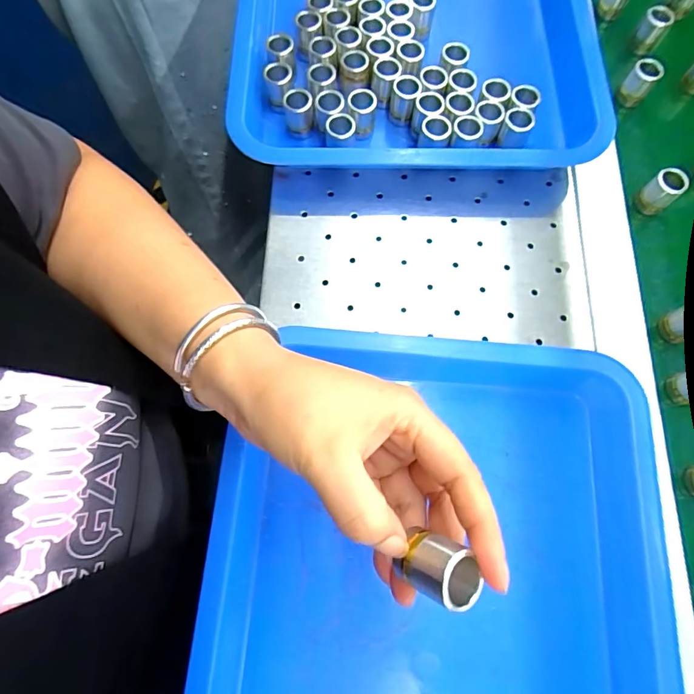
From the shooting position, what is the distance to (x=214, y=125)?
0.559m

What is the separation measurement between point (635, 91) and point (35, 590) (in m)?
0.537

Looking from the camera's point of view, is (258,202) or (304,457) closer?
(304,457)

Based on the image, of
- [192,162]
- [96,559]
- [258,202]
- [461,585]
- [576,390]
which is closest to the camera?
[461,585]

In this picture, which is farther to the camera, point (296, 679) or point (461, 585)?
point (296, 679)

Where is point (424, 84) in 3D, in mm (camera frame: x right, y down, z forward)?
(62, -208, 354)

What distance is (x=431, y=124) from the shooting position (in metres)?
0.344

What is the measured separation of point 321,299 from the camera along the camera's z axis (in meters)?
0.332

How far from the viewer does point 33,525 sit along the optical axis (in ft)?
0.591

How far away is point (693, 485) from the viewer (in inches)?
11.86

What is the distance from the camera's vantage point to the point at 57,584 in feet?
0.627

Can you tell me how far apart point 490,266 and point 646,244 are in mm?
139

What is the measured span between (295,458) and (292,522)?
4.22 inches

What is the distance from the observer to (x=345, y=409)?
0.617 feet

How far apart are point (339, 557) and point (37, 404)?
0.180m

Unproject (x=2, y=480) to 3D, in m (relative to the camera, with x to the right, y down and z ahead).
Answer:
(-0.134, 0.052, 0.174)

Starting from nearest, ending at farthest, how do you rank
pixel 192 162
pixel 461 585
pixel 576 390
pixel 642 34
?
pixel 461 585 → pixel 576 390 → pixel 642 34 → pixel 192 162

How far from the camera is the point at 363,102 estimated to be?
1.148 feet

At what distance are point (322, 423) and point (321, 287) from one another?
17.2 centimetres

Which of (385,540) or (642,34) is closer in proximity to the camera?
(385,540)

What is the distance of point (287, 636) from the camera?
248 mm

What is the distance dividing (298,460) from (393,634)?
150 millimetres

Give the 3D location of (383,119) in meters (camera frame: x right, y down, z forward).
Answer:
(0.032, -0.197, 0.386)
